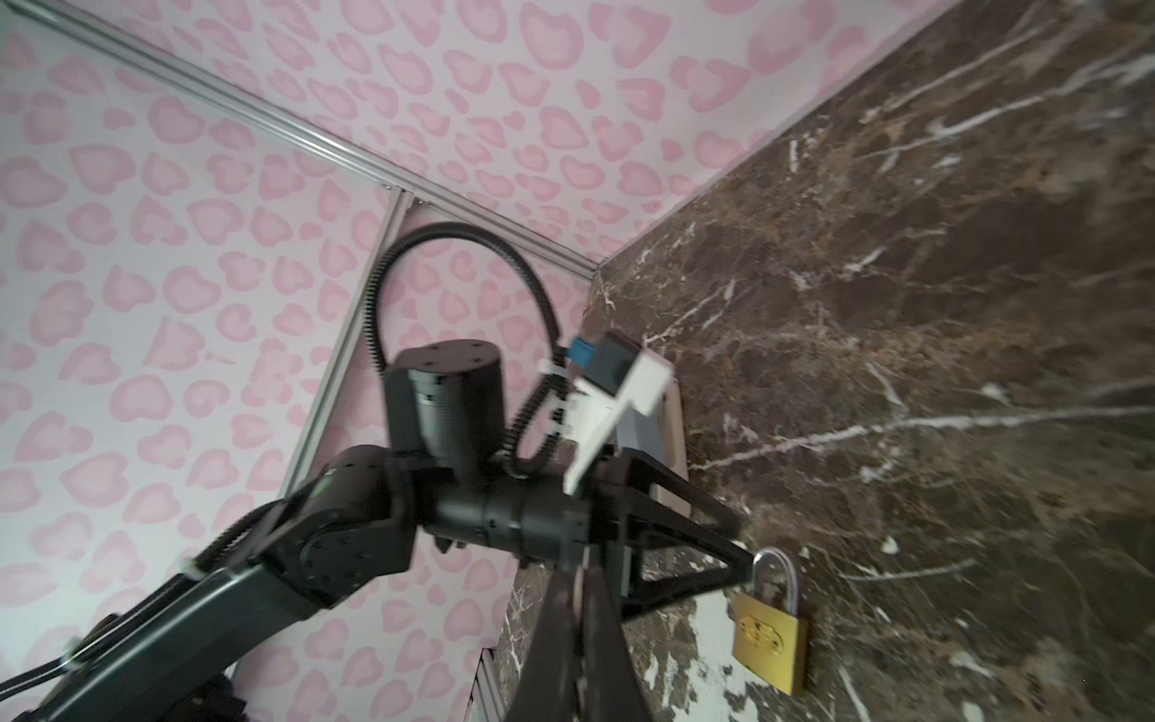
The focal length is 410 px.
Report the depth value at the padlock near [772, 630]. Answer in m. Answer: 0.249 metres
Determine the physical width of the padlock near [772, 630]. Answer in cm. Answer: 4.6 centimetres
